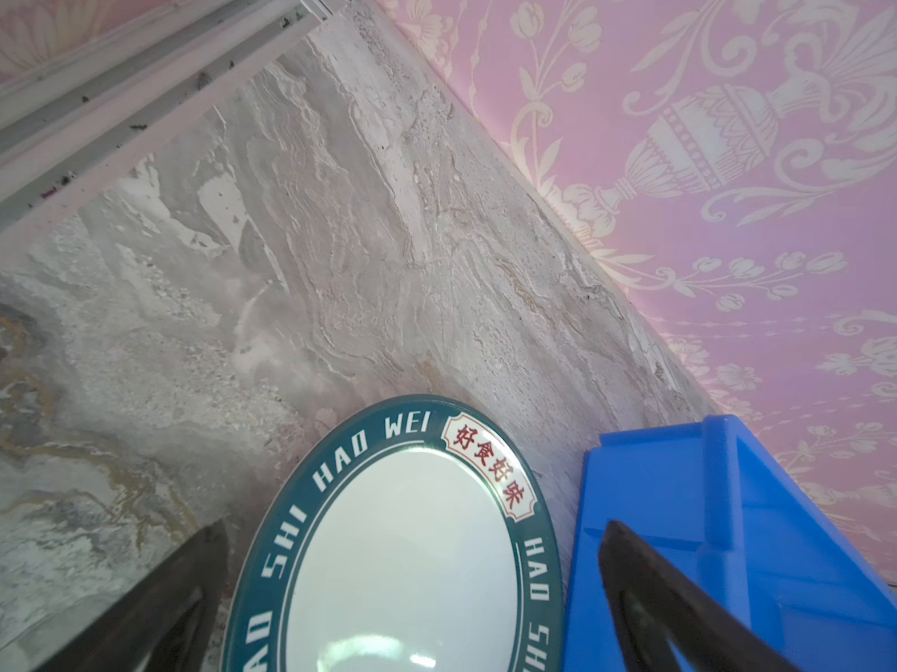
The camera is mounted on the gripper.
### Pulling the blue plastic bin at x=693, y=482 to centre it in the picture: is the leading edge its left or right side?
Left

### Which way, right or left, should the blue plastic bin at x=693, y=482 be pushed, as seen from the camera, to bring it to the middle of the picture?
Left

